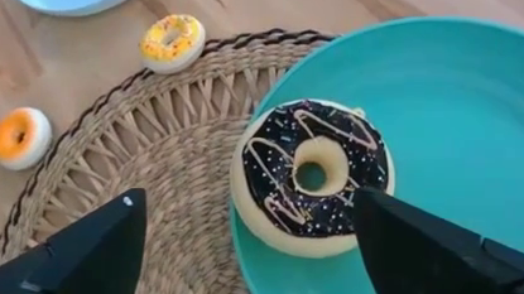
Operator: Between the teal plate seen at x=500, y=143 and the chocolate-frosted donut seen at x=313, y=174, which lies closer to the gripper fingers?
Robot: the chocolate-frosted donut
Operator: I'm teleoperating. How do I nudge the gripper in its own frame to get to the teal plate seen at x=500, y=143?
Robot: right: 14.2 centimetres, down: 2.3 centimetres, forward: 11.1 centimetres
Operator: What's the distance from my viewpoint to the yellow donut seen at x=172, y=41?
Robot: about 28.6 centimetres
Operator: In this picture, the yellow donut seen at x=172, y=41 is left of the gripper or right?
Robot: left
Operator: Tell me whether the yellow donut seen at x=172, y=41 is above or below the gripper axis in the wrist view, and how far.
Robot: up: 2.0 centimetres
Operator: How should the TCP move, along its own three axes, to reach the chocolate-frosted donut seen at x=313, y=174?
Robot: right: 4.0 centimetres, down: 3.7 centimetres, forward: 10.2 centimetres
